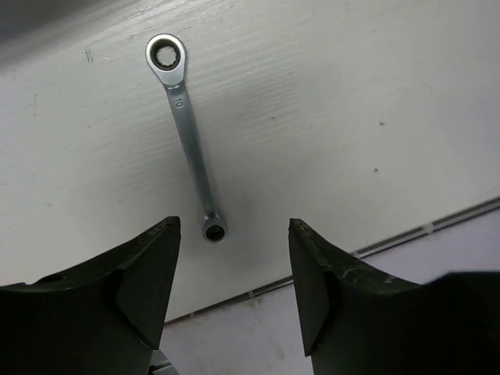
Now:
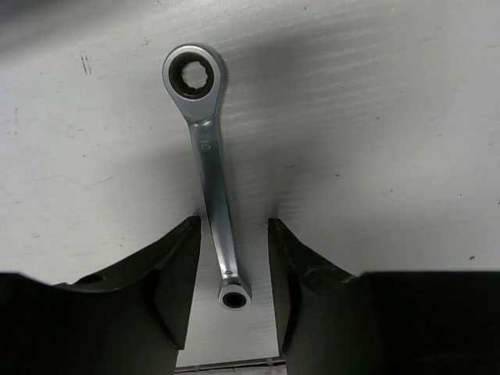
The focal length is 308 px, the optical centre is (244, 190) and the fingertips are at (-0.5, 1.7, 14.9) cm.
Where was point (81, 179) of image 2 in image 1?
[86, 146]
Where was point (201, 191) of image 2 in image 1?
[180, 142]
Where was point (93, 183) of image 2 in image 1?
[96, 148]
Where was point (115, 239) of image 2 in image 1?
[114, 196]
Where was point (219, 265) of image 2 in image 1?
[200, 204]
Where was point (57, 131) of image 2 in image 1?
[67, 109]
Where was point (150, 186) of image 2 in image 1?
[140, 145]
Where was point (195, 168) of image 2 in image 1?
[174, 124]
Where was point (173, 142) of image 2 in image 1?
[156, 107]
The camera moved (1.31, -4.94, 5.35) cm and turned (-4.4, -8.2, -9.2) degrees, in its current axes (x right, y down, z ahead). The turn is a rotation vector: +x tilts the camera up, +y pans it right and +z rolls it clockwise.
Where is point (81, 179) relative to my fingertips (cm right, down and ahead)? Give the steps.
Same point in image 1: (86, 146)
Lens distortion: small
Corrected for the turn = (86, 146) rotated by (4.4, 8.2, 9.2) degrees = (146, 105)
Disparity in y = 105 - 179 = -74 px
Pixels from centre = 105 - 190 = -85 px
Depth = (focal length * move down - pixels from centre * move ahead) / disparity = (308 * (-4.94) - (-85) * 5.35) / (-74) = (-1521.52 - (-454.75)) / (-74) = -1066.77 / (-74) = 14.4 cm
Right of the camera = (x - centre x) * depth / focal length = (81 - 244) * 14.4 / 308 = -7.6 cm
Down from the camera = (y - centre y) * depth / focal length = (179 - 190) * 14.4 / 308 = -0.5 cm
From the fingertips = (right, down, depth) - fingertips = (-7.6, -0.5, 14.4) - (-0.5, 1.7, 14.9) = (-7.1, -2.2, -0.5) cm
Between the fingers? no
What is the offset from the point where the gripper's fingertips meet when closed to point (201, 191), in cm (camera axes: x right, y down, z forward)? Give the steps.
Same point in image 1: (180, 142)
Lens distortion: small
Corrected for the turn = (180, 142) rotated by (4.4, 8.2, 9.2) degrees = (234, 112)
Disparity in y = 112 - 191 = -79 px
Pixels from centre = 112 - 190 = -78 px
Depth = (focal length * move down - pixels from centre * move ahead) / disparity = (308 * (-4.94) - (-78) * 5.35) / (-79) = (-1521.52 - (-417.3)) / (-79) = -1104.22 / (-79) = 14.0 cm
Right of the camera = (x - centre x) * depth / focal length = (201 - 244) * 14.0 / 308 = -2.0 cm
Down from the camera = (y - centre y) * depth / focal length = (191 - 190) * 14.0 / 308 = 0.0 cm
From the fingertips = (right, down, depth) - fingertips = (-2.0, 0.0, 14.0) - (-0.5, 1.7, 14.9) = (-1.5, -1.7, -0.9) cm
Between the fingers? no
